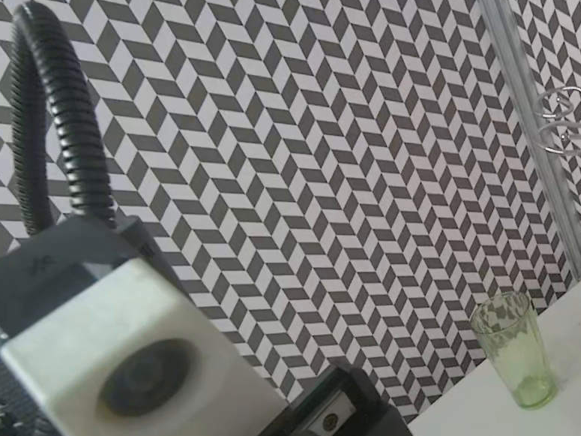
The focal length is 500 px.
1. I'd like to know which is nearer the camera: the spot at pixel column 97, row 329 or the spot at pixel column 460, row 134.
The spot at pixel column 97, row 329
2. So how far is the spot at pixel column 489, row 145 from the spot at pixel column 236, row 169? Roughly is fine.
38 cm
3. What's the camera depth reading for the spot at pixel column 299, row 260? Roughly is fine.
72 cm
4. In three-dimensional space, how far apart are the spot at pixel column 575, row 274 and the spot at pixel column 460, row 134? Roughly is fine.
33 cm
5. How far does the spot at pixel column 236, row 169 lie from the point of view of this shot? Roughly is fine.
69 cm
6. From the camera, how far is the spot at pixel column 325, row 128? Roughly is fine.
70 cm
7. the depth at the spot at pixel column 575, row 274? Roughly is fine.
80 cm
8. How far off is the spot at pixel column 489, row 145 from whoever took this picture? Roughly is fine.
76 cm
